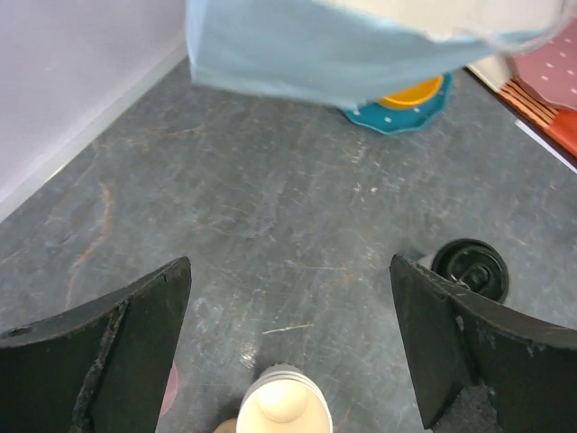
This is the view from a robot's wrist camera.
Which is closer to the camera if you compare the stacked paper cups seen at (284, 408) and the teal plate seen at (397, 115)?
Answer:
the stacked paper cups
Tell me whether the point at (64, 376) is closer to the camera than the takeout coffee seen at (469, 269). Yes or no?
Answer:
yes
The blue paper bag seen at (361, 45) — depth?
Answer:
roughly 19.4 centimetres
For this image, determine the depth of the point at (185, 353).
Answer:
roughly 46.6 centimetres
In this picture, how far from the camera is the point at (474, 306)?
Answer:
roughly 9.0 centimetres
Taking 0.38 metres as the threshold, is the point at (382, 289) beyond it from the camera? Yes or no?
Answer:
yes
